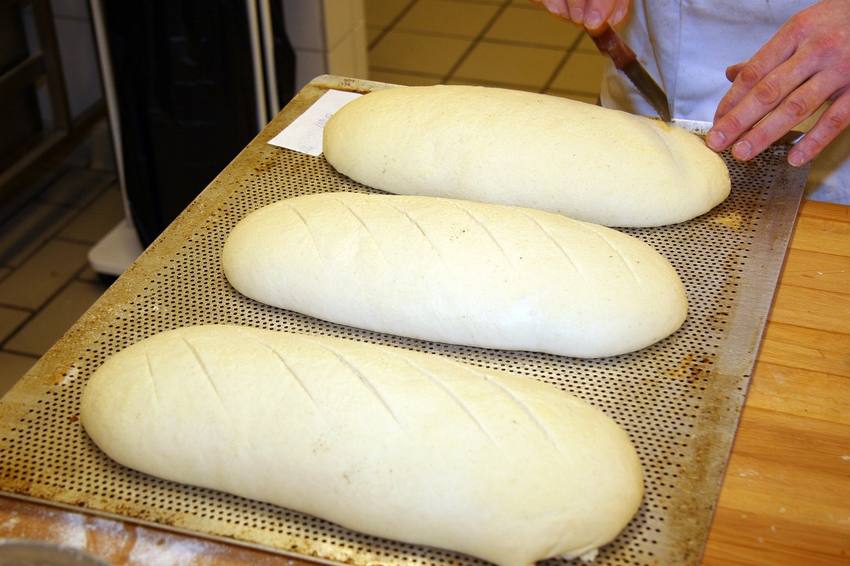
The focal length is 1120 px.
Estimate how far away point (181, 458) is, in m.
0.64
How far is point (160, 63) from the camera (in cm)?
107.7
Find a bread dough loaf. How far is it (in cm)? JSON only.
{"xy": [370, 440], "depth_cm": 62.7}
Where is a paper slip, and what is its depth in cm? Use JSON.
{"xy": [312, 123], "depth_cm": 88.7}
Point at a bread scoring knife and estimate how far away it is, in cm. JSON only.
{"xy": [631, 68], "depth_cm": 81.5}
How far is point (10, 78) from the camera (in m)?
1.25
